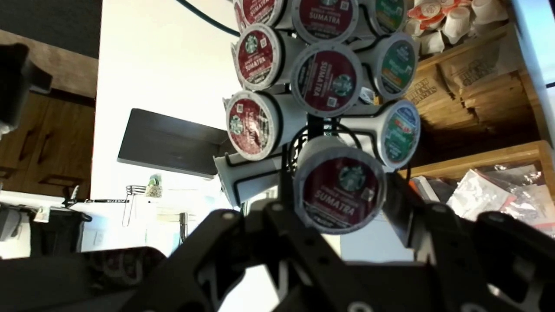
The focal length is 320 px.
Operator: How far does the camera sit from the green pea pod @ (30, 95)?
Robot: no green pea pod visible
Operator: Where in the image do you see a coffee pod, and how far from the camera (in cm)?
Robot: (334, 190), 15.8 centimeters
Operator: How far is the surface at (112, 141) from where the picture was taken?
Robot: 105.4 centimeters
